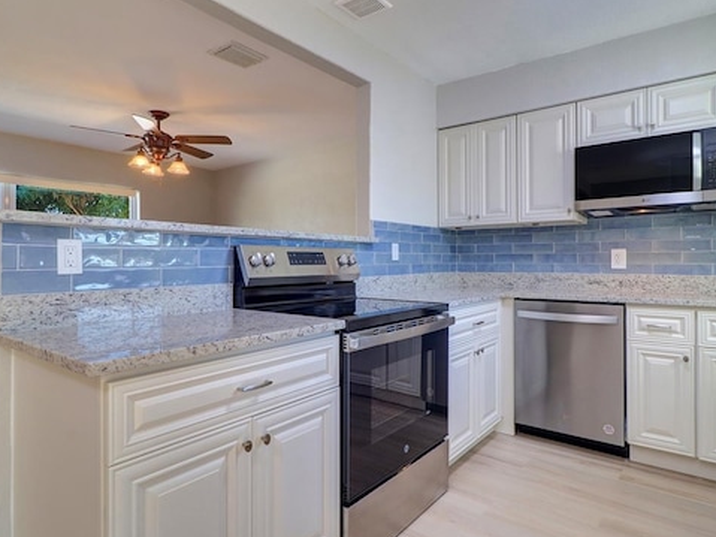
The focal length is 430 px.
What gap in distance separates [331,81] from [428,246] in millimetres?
1507

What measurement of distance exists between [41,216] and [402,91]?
2334mm

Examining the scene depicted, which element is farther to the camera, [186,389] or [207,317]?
[207,317]

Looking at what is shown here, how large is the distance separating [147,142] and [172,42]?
4.26 feet

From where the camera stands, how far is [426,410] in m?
1.96

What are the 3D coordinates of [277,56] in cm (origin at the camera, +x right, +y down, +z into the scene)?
(-55, -144, 293)

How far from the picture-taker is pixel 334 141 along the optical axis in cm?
530

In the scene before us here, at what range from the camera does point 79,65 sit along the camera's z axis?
309cm

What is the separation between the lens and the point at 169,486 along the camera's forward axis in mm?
1051

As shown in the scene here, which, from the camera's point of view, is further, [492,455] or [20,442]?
[492,455]

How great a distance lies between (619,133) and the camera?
2.59 meters

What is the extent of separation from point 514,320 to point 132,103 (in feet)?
12.2

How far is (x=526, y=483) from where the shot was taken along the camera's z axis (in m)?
2.16

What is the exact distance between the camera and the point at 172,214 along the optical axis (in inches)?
254

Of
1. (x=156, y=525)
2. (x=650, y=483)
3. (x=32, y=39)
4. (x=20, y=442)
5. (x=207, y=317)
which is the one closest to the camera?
(x=156, y=525)

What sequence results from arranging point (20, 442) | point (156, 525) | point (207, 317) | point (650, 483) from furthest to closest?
point (650, 483) → point (207, 317) → point (20, 442) → point (156, 525)

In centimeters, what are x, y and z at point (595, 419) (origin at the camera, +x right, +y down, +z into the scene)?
(134, 85, 245)

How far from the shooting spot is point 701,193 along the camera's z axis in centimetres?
228

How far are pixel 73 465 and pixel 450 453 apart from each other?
169 centimetres

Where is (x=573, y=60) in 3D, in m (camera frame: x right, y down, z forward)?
(1.38, -1.33, 2.75)

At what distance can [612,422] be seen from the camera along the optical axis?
94.6 inches

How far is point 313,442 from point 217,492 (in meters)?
0.36
